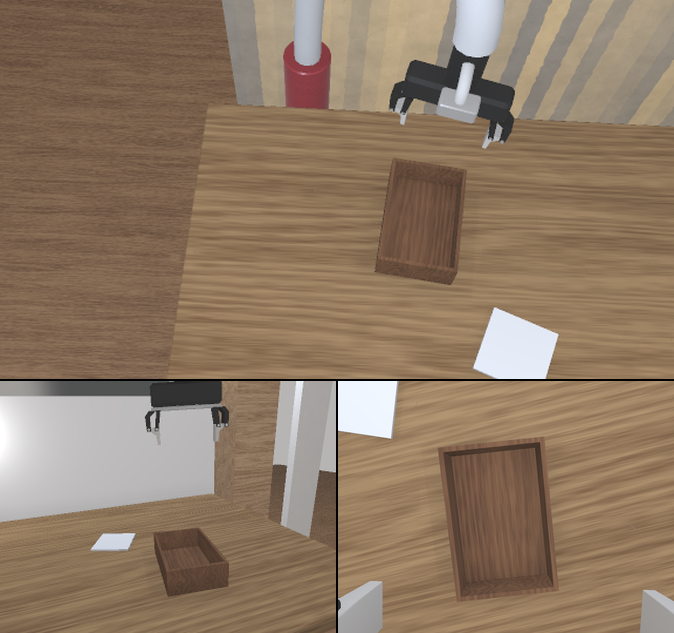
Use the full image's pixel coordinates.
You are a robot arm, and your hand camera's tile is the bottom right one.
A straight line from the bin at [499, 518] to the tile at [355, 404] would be 24.1 cm long.
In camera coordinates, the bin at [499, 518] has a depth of 39.4 cm.
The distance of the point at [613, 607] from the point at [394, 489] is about 34.8 cm.
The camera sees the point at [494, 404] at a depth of 38.5 cm.
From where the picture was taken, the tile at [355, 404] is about 37.8 cm away.
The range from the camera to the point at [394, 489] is 39.2 cm.
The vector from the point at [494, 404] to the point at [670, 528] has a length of 29.7 cm.
